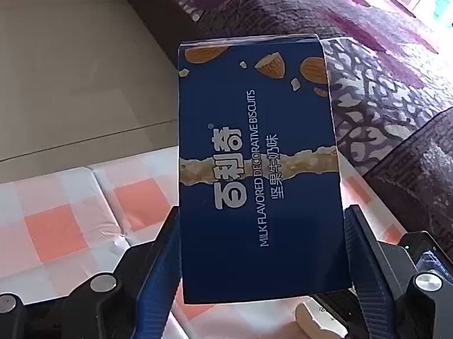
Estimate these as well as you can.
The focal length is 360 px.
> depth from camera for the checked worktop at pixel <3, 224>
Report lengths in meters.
around 0.279 m
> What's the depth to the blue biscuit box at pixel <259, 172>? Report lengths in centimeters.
around 11.5 cm
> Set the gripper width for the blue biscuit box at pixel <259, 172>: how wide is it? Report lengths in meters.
around 0.053 m
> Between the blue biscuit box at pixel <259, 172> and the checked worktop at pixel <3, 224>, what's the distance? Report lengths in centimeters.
around 32.4 cm
